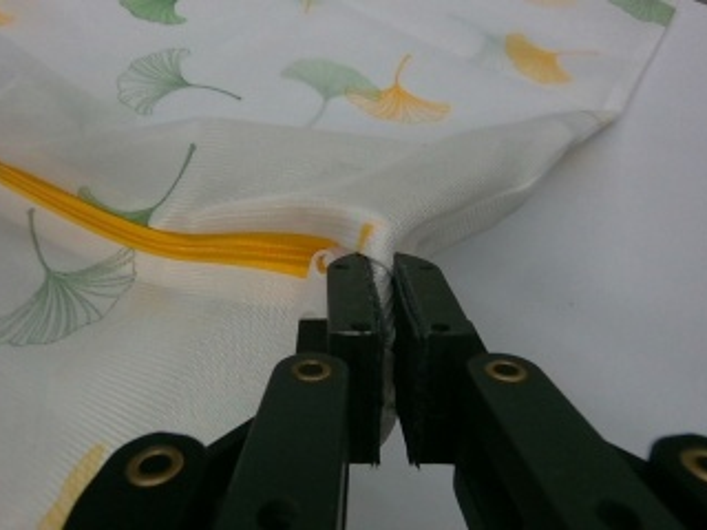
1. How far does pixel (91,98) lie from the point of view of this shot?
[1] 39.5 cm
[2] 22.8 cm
[2]
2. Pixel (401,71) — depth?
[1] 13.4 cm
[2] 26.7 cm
[2]
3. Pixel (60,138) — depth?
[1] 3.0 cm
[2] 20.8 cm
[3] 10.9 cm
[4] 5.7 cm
[2]
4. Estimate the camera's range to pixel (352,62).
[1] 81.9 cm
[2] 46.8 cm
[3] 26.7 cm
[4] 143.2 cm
[3]
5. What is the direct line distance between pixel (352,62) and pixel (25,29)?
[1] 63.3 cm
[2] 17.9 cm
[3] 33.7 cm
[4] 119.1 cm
[2]
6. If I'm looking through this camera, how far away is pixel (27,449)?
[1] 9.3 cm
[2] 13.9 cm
[2]
